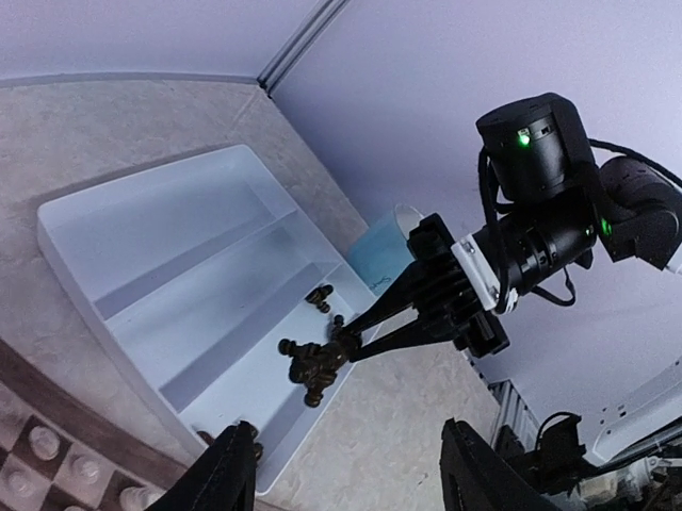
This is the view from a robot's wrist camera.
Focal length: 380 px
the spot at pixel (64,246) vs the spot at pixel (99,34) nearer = spot at pixel (64,246)
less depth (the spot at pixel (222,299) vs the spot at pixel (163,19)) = spot at pixel (222,299)
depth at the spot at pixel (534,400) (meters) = 0.622
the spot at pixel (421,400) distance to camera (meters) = 0.443
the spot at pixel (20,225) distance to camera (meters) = 0.225
